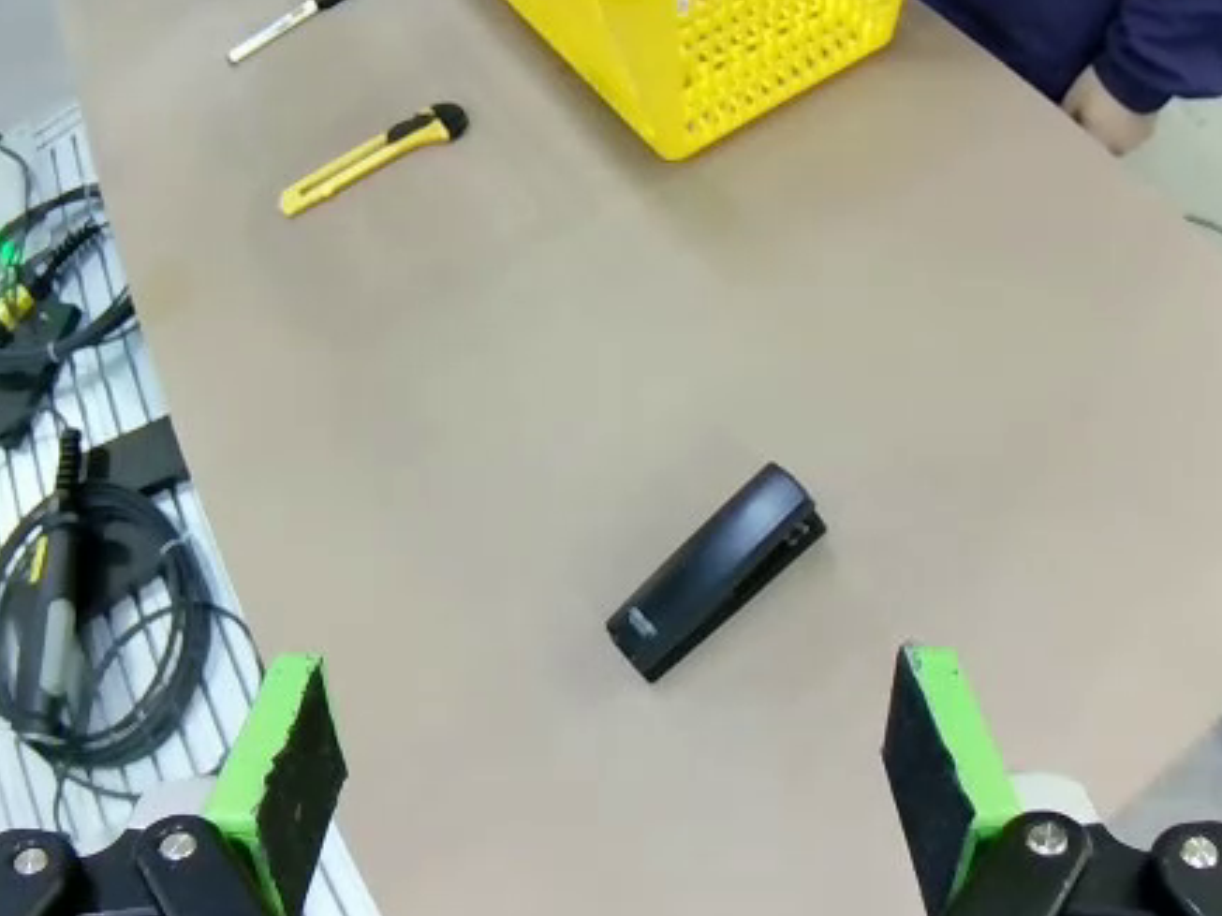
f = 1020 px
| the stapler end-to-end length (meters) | 0.11 |
